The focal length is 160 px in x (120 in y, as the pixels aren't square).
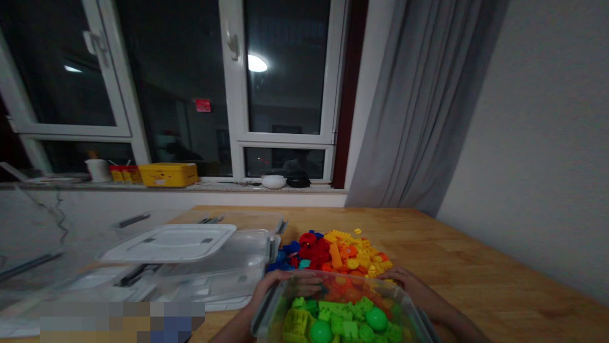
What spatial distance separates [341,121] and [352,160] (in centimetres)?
27.9

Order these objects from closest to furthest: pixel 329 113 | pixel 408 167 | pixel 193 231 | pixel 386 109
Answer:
pixel 193 231, pixel 386 109, pixel 408 167, pixel 329 113

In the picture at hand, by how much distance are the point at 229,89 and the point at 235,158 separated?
1.580 ft

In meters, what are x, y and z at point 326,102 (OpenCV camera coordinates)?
(0.124, -0.518, 0.940)

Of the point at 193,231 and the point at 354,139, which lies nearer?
the point at 193,231

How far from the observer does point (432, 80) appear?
0.721 meters

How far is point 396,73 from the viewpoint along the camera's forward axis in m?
0.735

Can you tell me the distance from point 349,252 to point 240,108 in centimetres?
101.9

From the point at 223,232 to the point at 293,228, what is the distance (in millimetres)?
336

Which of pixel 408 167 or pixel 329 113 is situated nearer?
pixel 408 167

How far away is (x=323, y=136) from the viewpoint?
98.8 cm

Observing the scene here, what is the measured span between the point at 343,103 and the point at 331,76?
24.2 centimetres

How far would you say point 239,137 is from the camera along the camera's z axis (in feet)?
3.173

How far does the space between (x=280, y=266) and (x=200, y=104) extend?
1.111 metres

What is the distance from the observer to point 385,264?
0.447m

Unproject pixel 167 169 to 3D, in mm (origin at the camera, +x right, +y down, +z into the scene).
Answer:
(-692, -10, 849)

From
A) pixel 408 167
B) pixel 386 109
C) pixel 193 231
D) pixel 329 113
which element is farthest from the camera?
pixel 329 113

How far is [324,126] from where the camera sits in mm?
973

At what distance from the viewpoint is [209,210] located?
2.604 ft

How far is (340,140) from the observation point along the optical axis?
882 mm

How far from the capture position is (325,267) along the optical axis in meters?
0.437

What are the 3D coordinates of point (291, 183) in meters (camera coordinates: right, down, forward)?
(-0.071, 0.092, 0.929)
